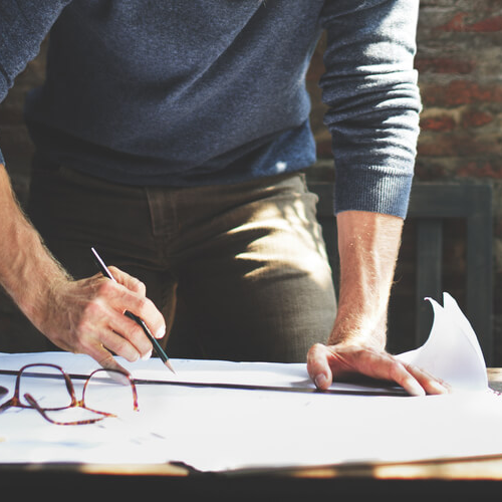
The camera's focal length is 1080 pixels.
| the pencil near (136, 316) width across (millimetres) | 7 |
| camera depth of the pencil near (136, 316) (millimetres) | 1147 |
